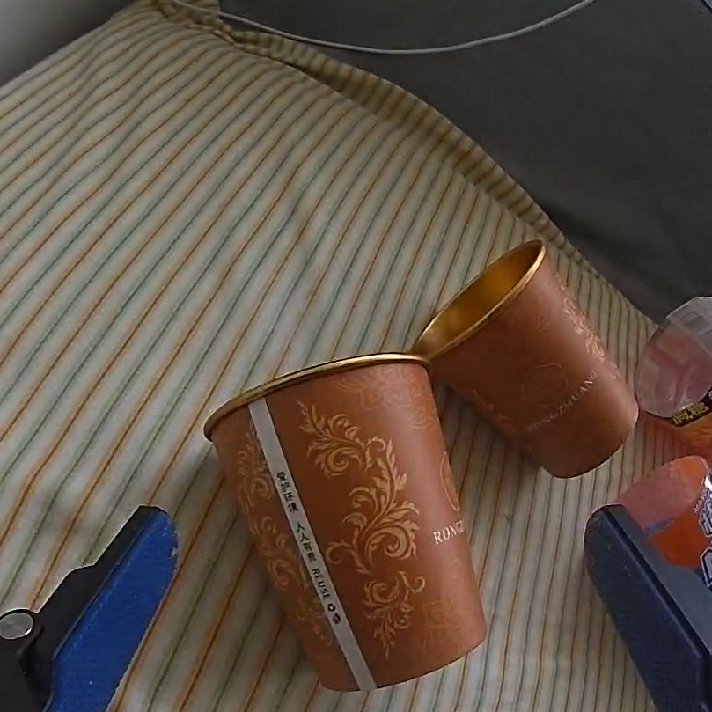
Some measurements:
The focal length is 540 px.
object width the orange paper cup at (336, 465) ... 5.7 centimeters.
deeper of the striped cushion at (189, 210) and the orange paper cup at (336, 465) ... The striped cushion.
